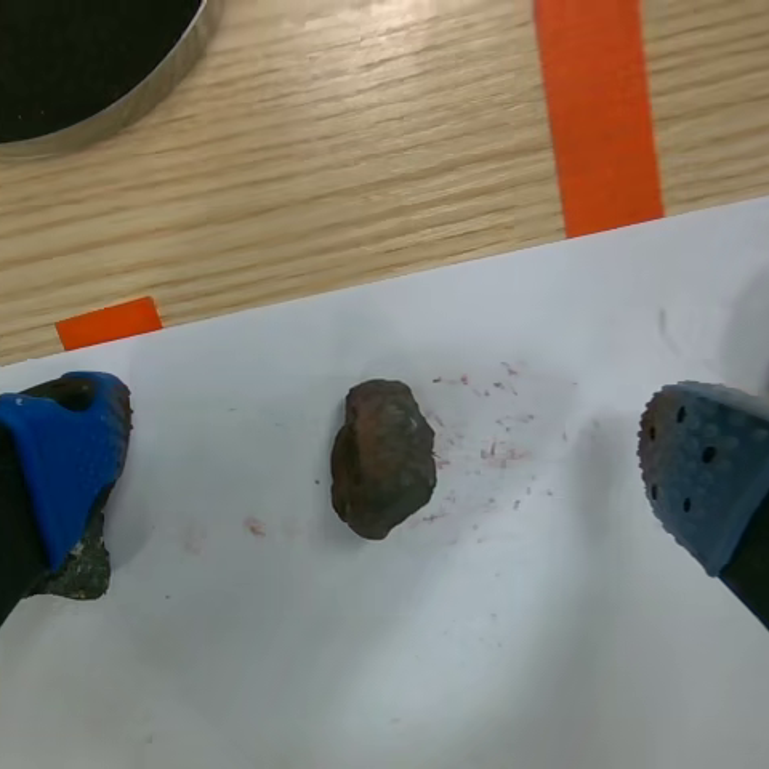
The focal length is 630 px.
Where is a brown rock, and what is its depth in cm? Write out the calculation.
Location: (383, 455)
Endpoints: (383, 380), (383, 537)
Apparent span = 537 − 380 = 157 px
Actual span ≈ 3.0 cm
Depth = focal length × actual span ÷ apparent span = 630 × 3.0 ÷ 157 = 12.0 cm
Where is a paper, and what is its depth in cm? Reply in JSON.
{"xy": [518, 641], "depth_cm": 14.1}
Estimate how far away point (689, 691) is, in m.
0.15
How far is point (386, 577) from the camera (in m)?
0.14
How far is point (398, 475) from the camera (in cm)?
10.9
